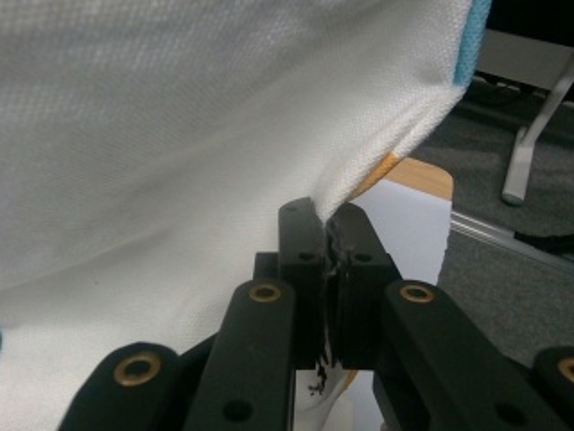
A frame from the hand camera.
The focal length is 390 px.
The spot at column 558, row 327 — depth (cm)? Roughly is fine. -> Close to 102 centimeters.
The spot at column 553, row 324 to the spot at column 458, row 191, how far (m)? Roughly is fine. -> About 0.51 meters apart.
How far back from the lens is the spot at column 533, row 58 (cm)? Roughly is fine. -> The camera is 140 centimeters from the spot at column 533, row 58.
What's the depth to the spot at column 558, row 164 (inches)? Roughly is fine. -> It's roughly 59 inches from the lens.
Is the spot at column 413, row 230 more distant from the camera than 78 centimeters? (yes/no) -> no
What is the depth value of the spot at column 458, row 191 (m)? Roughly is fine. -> That's 1.36 meters.
